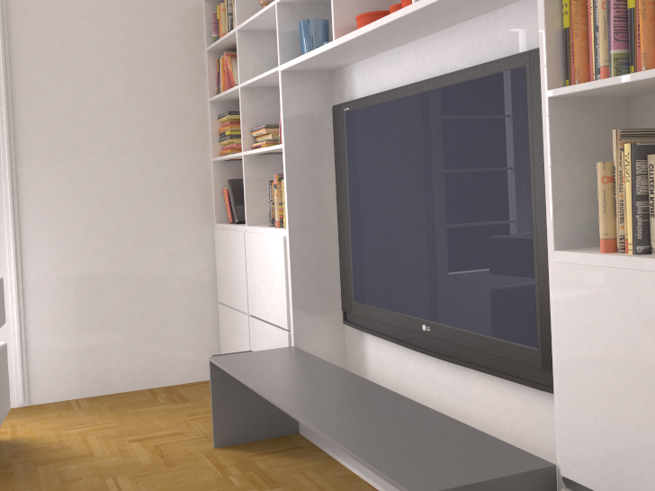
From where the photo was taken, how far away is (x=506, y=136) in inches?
103

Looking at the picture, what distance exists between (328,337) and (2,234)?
2091 millimetres

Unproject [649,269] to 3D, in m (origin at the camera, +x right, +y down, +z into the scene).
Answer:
(0.74, 0.05, 1.84)

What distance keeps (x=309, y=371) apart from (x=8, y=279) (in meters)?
2.24

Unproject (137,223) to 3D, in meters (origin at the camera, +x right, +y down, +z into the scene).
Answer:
(-1.20, -0.14, 5.00)

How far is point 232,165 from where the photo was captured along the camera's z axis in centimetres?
522

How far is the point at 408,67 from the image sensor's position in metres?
3.32

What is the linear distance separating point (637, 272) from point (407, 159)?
149 centimetres

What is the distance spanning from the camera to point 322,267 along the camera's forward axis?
159 inches

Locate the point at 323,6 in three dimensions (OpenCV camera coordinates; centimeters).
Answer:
(-2, -121, 399)

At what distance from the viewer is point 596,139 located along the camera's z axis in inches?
85.6

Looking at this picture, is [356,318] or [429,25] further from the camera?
[356,318]

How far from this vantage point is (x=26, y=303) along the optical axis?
15.6 feet

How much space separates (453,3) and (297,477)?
203cm

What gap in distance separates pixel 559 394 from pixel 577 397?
71 millimetres

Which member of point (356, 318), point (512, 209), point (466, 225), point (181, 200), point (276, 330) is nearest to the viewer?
point (512, 209)

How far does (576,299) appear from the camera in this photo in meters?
2.04

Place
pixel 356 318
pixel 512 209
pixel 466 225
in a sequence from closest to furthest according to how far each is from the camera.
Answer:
pixel 512 209, pixel 466 225, pixel 356 318

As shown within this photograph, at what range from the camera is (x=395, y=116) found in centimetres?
329

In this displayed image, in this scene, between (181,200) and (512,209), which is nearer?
(512,209)

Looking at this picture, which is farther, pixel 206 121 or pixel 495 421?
pixel 206 121

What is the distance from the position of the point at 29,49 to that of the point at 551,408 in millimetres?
3664

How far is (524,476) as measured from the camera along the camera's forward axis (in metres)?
2.16
